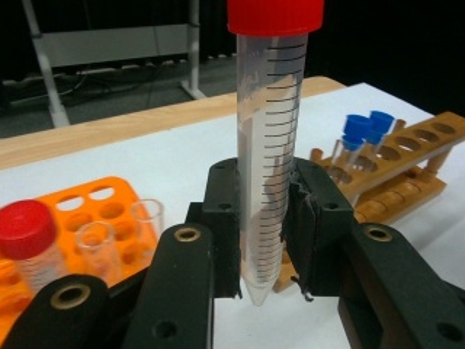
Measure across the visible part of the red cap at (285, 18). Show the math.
Real size ≈ 1.9 cm
Endpoints: (228, 18), (321, 18)
Size in pixels = 321 - 228 = 93 px
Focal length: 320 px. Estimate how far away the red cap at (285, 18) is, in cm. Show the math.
Distance = focal length × real size / size in pixels = 320 × 1.9 / 93 = 6.5 cm
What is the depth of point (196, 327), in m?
0.05
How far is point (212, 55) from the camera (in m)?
2.35
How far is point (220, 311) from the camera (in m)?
0.22
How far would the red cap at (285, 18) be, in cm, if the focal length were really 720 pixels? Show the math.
Distance = focal length × real size / size in pixels = 720 × 1.9 / 93 = 14.7 cm
